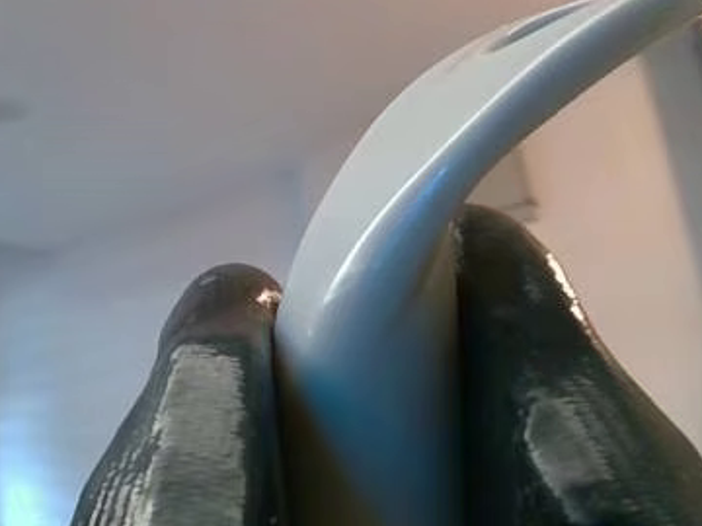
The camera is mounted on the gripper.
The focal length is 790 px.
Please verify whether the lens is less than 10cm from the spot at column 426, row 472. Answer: Yes
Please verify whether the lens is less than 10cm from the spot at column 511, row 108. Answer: Yes
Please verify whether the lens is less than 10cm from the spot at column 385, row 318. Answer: Yes
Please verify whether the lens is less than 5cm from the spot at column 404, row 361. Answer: No
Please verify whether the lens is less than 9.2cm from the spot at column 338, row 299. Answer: Yes
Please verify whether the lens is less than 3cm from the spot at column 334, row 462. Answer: No
